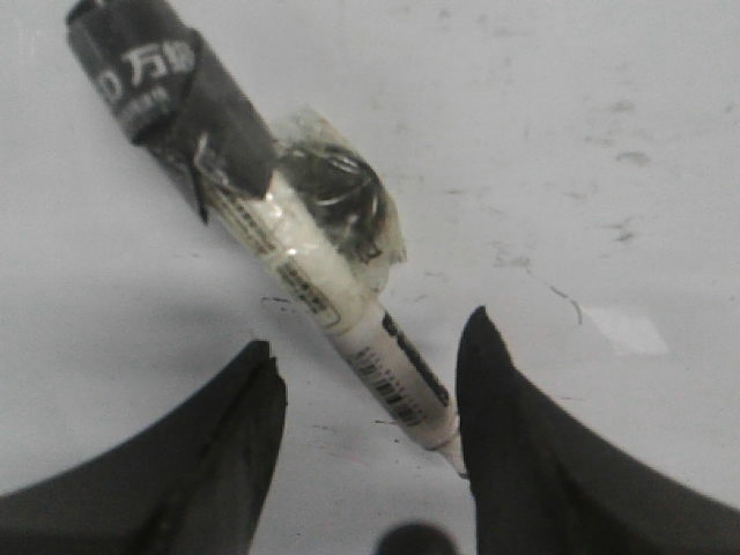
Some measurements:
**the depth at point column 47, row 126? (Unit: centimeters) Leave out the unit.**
13.5

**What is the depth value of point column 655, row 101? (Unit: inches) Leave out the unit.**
4.5

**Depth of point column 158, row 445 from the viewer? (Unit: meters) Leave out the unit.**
0.080

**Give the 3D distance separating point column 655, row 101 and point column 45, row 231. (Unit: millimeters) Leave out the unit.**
149

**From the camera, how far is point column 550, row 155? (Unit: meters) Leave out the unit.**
0.121

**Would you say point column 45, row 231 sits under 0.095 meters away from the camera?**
No.

